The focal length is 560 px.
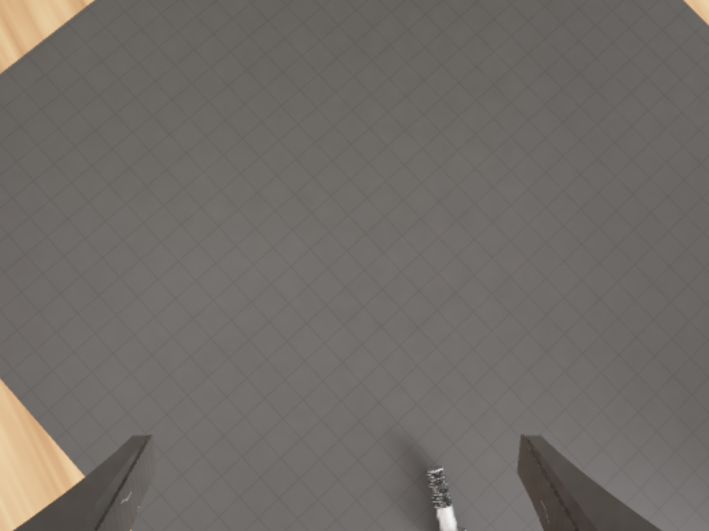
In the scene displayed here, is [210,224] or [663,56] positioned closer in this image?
[210,224]

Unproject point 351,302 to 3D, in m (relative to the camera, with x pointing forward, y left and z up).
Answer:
(0.258, 0.001, -0.017)

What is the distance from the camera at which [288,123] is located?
0.27 metres

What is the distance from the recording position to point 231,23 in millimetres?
271

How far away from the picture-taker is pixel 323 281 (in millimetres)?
258

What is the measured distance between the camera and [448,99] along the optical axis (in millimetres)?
274

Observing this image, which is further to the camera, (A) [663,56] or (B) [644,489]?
(A) [663,56]

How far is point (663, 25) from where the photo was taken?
0.29 m

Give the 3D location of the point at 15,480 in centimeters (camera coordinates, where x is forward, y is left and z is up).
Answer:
(23.7, 14.7, -9.3)

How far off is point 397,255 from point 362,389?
0.06m

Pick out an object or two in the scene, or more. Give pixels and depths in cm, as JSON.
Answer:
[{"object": "bolt", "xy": [445, 515], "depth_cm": 23.9}]

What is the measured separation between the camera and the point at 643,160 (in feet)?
0.91

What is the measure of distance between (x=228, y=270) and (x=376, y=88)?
112 millimetres

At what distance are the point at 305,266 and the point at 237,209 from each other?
0.135 feet

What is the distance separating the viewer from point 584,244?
270 millimetres

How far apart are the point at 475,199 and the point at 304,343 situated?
0.10m

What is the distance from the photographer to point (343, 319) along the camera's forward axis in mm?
257

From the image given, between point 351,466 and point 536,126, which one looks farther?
point 536,126
